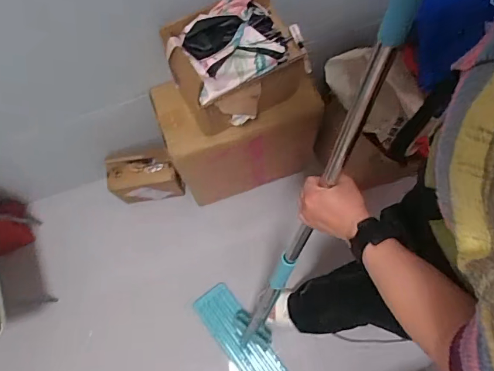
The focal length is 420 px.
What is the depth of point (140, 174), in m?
1.12
